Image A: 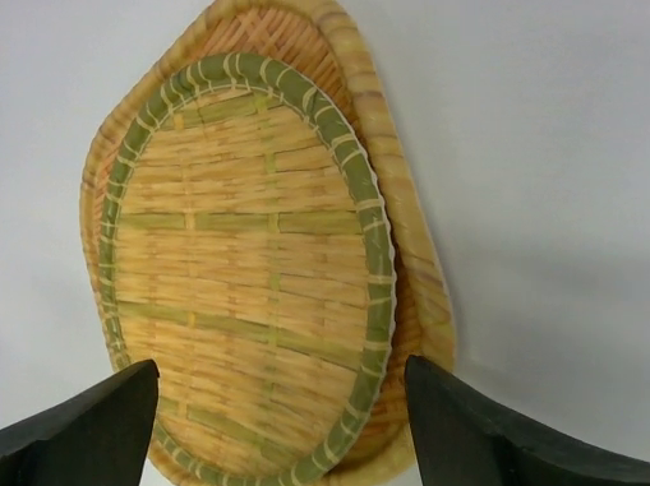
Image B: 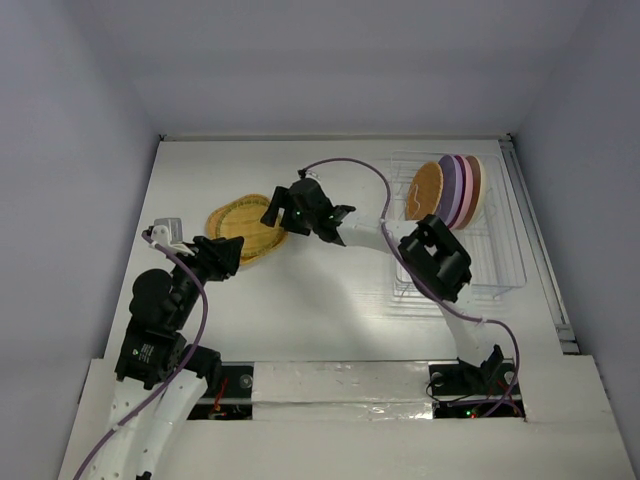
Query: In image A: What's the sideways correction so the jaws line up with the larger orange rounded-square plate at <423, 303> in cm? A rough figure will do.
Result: Maybe 4 cm right.
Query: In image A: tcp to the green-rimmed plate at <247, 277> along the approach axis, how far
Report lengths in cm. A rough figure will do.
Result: 6 cm ahead.
